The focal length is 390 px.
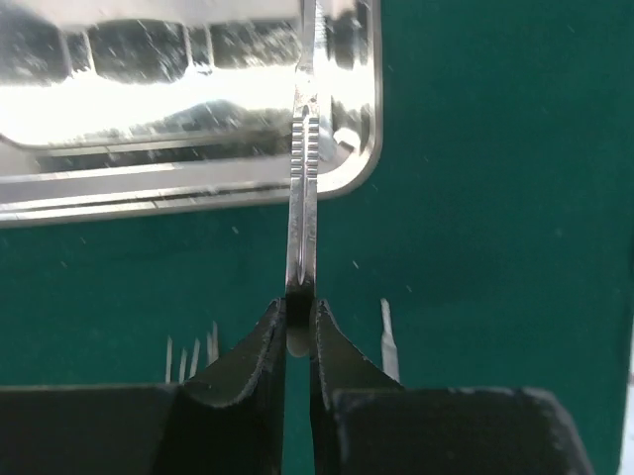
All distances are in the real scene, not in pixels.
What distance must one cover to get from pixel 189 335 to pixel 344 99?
0.173 meters

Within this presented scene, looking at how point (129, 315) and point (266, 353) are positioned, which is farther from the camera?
point (129, 315)

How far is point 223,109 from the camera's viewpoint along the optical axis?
0.211 m

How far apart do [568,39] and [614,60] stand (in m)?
0.035

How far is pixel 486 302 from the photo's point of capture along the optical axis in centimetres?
26.6

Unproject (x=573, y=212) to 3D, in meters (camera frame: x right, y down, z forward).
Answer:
(0.167, -0.019, 0.255)

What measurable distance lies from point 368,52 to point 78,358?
0.253m

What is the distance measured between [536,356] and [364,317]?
5.45 inches

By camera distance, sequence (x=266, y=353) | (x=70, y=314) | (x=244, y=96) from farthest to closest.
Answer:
(x=70, y=314)
(x=244, y=96)
(x=266, y=353)

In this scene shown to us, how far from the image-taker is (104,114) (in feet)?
0.670

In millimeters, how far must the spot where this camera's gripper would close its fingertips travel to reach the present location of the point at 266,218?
94

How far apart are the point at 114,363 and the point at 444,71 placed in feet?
0.883

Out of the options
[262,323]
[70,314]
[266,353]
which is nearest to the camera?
[266,353]

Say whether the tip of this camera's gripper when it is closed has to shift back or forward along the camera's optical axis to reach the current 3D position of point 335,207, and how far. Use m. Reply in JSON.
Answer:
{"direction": "forward", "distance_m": 0.086}

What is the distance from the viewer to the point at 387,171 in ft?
0.762

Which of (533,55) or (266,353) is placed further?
(533,55)

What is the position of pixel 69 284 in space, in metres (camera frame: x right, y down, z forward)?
(-0.150, 0.026, 0.226)

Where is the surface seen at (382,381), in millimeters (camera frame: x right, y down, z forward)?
(12, 28, 76)

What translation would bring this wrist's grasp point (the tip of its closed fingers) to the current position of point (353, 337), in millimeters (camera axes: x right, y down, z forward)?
(28, 41, 112)

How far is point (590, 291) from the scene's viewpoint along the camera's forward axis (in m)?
0.274

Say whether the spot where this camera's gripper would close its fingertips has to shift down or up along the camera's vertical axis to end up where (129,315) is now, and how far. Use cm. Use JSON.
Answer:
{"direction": "down", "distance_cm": 2.2}

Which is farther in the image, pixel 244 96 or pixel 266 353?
pixel 244 96

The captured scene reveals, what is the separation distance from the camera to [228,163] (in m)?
0.219

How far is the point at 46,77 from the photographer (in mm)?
196

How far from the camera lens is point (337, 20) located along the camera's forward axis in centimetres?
20.6

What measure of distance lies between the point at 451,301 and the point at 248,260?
0.139 meters

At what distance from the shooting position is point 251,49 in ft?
0.672
